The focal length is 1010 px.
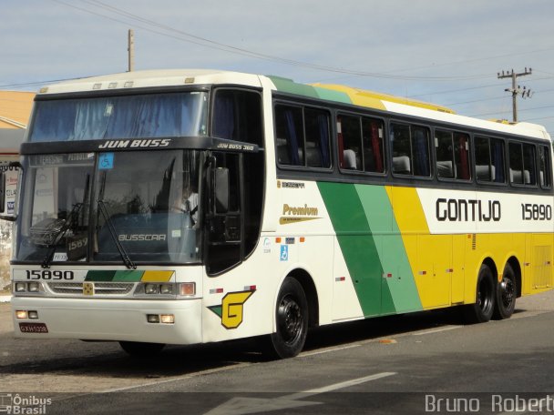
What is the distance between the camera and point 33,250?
37.7ft

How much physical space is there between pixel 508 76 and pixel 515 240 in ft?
143

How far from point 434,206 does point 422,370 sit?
5.60m

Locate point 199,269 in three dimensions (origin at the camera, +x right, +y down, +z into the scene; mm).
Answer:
(-839, 672, 10875)

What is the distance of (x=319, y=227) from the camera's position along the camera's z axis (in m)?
13.2

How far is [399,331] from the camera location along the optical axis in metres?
16.5

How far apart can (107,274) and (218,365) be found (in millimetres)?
2037

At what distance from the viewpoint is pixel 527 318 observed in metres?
18.5

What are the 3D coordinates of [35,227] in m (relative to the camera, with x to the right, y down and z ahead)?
(-2.76, 0.22, 11.52)

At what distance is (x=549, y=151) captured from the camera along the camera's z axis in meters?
20.7

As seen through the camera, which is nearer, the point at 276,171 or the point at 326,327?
the point at 276,171

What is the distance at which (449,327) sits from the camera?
17359mm

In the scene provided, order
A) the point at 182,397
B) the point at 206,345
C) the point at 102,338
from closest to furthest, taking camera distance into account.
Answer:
the point at 182,397 < the point at 102,338 < the point at 206,345

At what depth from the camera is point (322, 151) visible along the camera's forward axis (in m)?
13.4

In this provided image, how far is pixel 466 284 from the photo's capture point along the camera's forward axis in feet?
56.4

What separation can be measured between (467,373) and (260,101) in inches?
158

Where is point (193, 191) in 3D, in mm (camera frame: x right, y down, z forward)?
(-907, -173, 10977)

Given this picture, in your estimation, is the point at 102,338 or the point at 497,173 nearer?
the point at 102,338

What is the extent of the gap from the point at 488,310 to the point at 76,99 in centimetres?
930

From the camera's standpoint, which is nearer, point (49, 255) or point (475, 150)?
point (49, 255)

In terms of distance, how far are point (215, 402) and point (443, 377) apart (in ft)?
8.94

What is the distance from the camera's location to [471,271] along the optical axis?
1741 centimetres

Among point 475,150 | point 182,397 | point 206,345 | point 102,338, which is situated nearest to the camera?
point 182,397
